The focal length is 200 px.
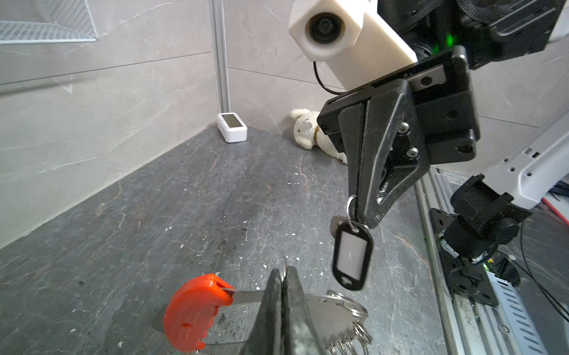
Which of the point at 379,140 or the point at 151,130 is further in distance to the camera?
the point at 151,130

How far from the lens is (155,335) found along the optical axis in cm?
26.6

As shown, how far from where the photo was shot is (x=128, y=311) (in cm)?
28.5

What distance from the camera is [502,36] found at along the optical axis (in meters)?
0.16

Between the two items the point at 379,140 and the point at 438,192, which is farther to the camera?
the point at 438,192

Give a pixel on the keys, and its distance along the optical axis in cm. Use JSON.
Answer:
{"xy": [353, 258], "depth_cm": 11.0}

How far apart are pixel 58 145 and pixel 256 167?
0.41 m

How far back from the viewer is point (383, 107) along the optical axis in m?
0.12

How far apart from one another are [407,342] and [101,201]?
0.61 metres

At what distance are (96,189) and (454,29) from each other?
26.31 inches

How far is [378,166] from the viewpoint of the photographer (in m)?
0.12

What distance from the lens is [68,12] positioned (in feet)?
1.02

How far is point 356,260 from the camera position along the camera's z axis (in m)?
0.11

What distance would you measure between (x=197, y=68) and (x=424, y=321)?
813 mm

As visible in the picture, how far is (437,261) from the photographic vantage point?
15.09 inches

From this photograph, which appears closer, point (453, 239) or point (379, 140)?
point (379, 140)

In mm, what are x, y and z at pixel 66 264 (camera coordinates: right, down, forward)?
(-357, 149, 326)

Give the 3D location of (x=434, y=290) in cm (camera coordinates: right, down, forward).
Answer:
(26.6, 20.2, 35.1)
